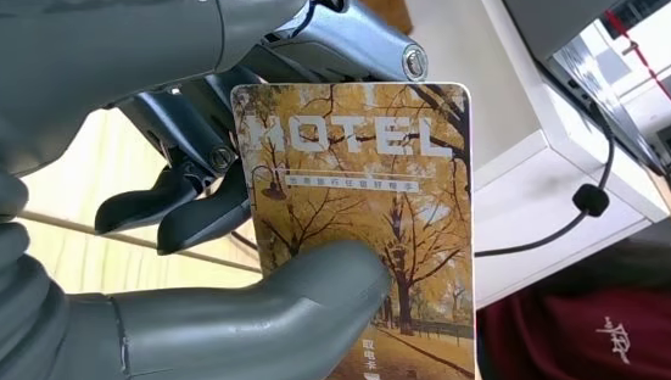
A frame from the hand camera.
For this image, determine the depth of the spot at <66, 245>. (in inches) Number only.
13.4
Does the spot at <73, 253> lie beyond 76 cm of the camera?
No
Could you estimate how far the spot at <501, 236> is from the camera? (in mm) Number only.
448
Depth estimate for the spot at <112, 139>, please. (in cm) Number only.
40.8
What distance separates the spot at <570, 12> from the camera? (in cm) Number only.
33.6
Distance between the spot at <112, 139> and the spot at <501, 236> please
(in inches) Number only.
12.7
